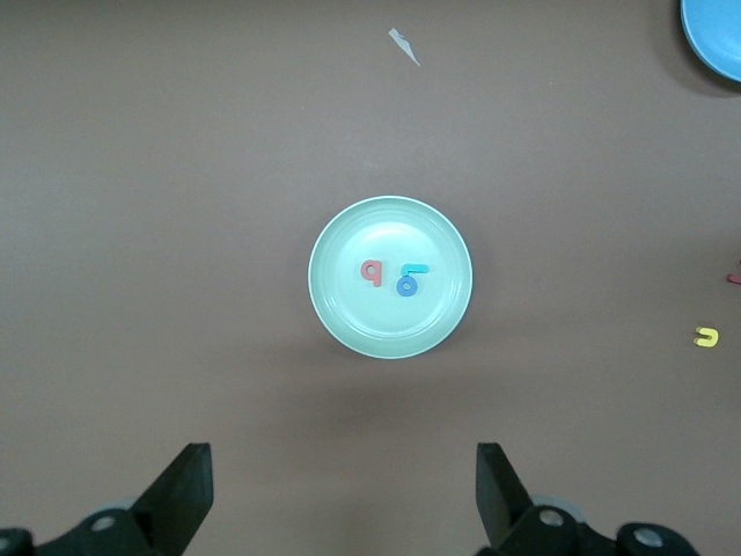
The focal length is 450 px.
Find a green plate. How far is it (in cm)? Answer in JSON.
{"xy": [390, 226], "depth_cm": 55.2}
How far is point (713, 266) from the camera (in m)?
0.552
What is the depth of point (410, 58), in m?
0.536
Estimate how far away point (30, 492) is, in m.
0.608
